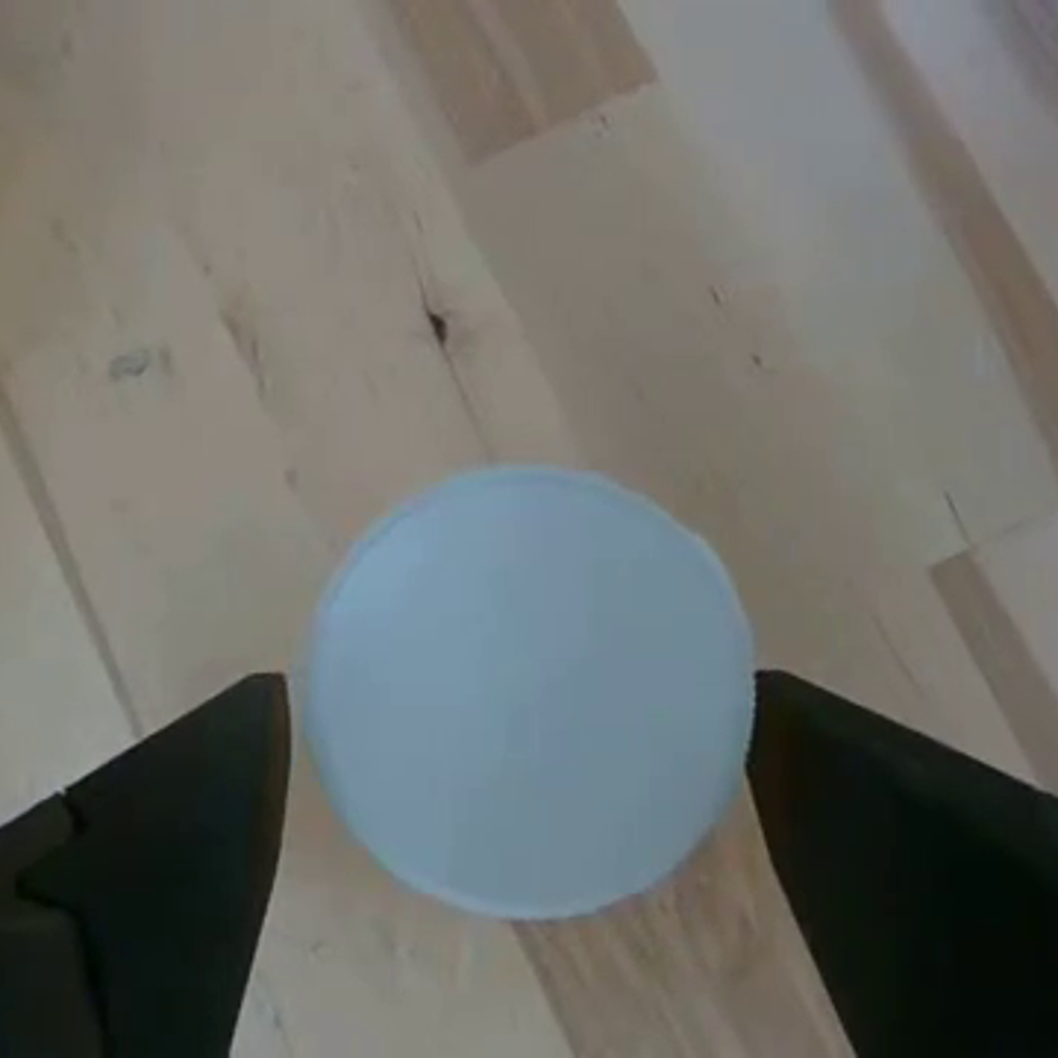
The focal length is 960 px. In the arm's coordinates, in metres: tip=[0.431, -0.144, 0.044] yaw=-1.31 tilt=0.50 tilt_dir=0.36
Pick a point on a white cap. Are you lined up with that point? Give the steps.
White cap: pixel (527, 692)
Where the gripper would land: (532, 705)
Gap right in the picture ≈ -0.002 m
Gap up in the picture ≈ 0.001 m
Picture right, in the arm's axes = (cos(yaw), sin(yaw)) = (cos(-1.31), sin(-1.31)) = (0.258, -0.966)
Picture up, in the arm's axes = (-sin(yaw), cos(yaw)) = (0.966, 0.258)
Move = gap right * picture right + gap up * picture up = -0.002 * (0.258, -0.966) + 0.001 * (0.966, 0.258) = (0.000, 0.002) m
Goal = tip + move = (0.431, -0.144) + (0.000, 0.002) = (0.431, -0.142) m
Length of the move = sqrt(0.000^2 + 0.002^2) = 0.002 m
Lined up (within 0.02 m)? 0.002 < 0.02, so yes
